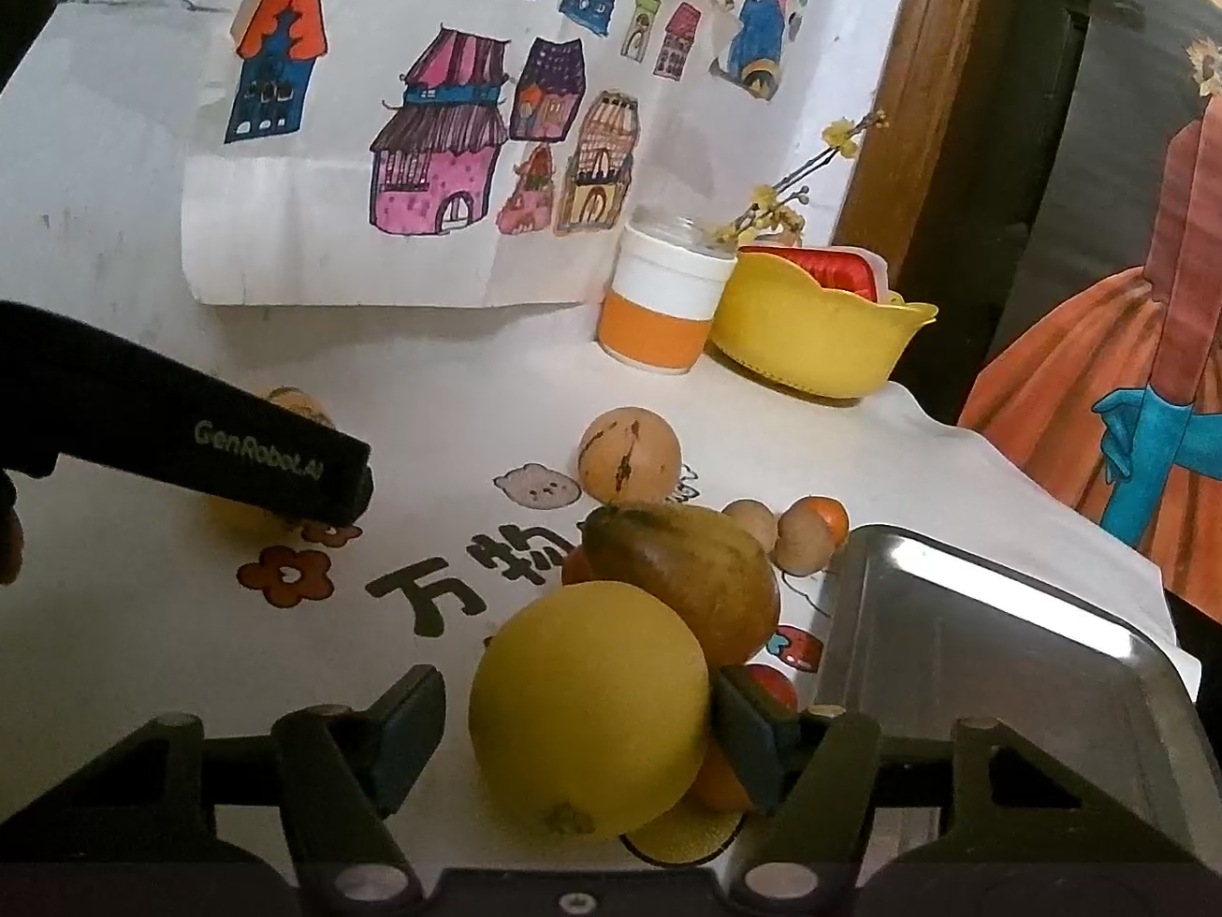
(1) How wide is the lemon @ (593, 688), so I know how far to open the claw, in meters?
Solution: 0.045
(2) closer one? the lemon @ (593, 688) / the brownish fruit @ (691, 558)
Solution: lemon
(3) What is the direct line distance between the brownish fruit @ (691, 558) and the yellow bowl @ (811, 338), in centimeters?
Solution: 35.8
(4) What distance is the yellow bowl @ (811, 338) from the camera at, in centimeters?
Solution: 47.6
